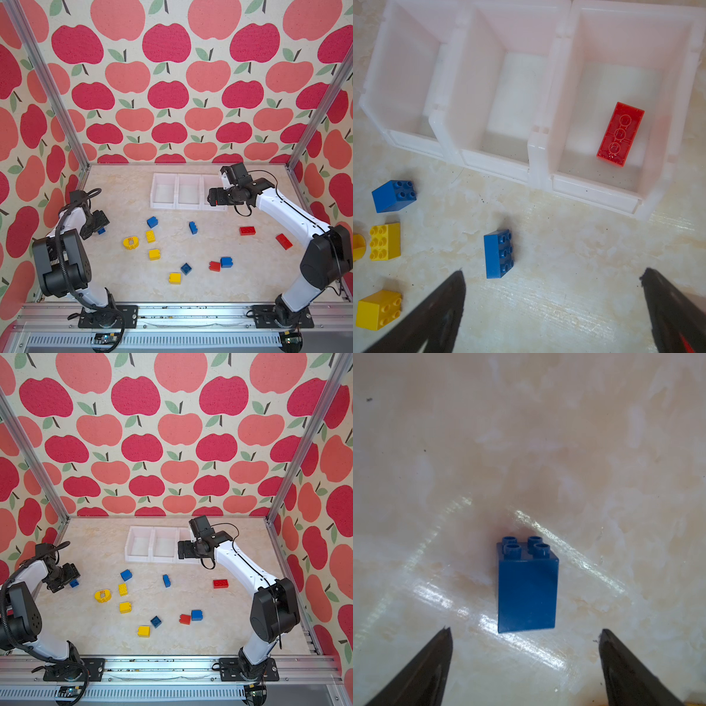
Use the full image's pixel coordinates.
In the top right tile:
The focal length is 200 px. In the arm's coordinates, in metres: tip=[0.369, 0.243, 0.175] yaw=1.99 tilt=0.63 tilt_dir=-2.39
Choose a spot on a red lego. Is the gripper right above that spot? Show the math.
Red lego: at (620, 134)
Going straight down, the gripper lands at: (581, 228)
Error right in the image: about 0.049 m
Error up in the image: about 0.103 m
Image right, in the arm's axes = (cos(yaw), sin(yaw)) = (cos(1.99), sin(1.99)) = (-0.407, 0.913)
Image up, in the arm's axes = (-sin(yaw), cos(yaw)) = (-0.913, -0.407)
Move = error right * image right + error up * image up = 0.049 * (-0.407, 0.913) + 0.103 * (-0.913, -0.407) = (-0.114, 0.003) m
New position = tip + move = (0.369, 0.243) + (-0.114, 0.003) = (0.255, 0.246) m
Length of the move = sqrt((-0.114)^2 + 0.003^2) = 0.114 m
Lined up (within 0.02 m)? 0.114 >= 0.02, so no
